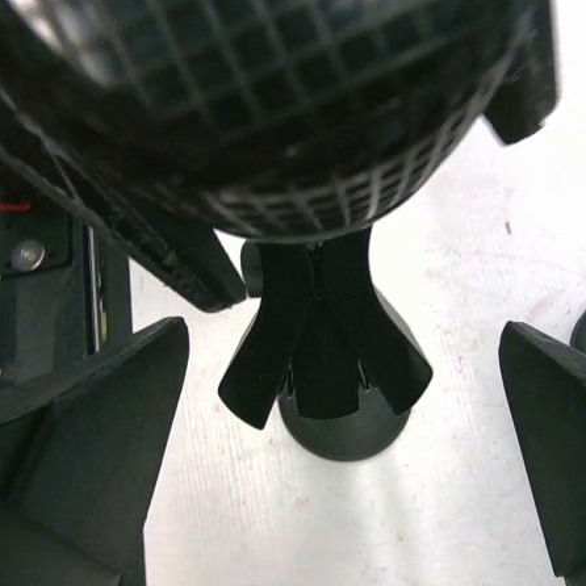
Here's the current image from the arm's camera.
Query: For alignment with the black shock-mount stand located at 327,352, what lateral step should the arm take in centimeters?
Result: left 0.4
